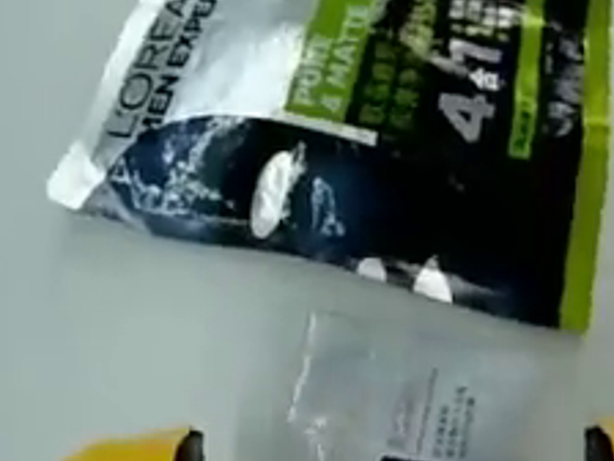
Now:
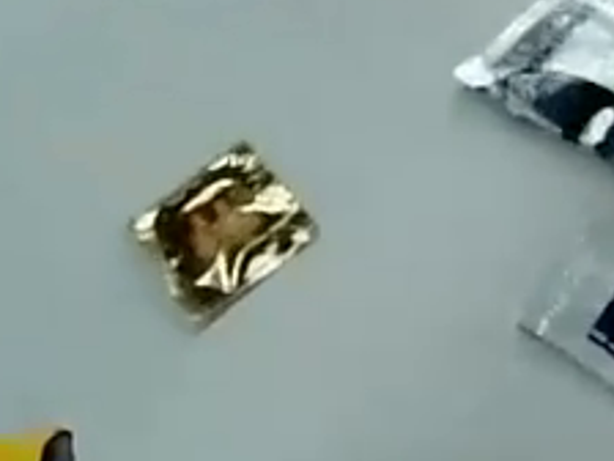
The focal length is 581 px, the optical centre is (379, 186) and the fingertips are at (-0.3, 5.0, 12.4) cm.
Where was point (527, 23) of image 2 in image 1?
[135, 37]
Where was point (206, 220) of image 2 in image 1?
out of view
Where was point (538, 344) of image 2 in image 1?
out of view
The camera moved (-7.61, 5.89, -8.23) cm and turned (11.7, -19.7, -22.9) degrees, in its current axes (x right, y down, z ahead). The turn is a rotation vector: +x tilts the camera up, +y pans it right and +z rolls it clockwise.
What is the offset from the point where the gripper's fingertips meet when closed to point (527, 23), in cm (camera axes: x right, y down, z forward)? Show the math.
In image 1: (135, 37)
Lens distortion: too large to triangulate
Estimated depth ~ 27.9 cm
Right of the camera ~ 7.5 cm
Down from the camera ~ -8.3 cm
From the fingertips = (right, down, depth) - fingertips = (7.5, -8.3, 27.9) - (-0.3, 5.0, 12.4) = (7.8, -13.3, 15.5) cm
Between the fingers? no
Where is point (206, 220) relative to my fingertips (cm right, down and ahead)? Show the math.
In image 1: out of view, so can't triangulate
Estimated depth ~ 23.6 cm
Right of the camera ~ -7.3 cm
Down from the camera ~ 1.4 cm
From the fingertips = (right, down, depth) - fingertips = (-7.3, 1.4, 23.6) - (-0.3, 5.0, 12.4) = (-7.0, -3.6, 11.2) cm
Between the fingers? no
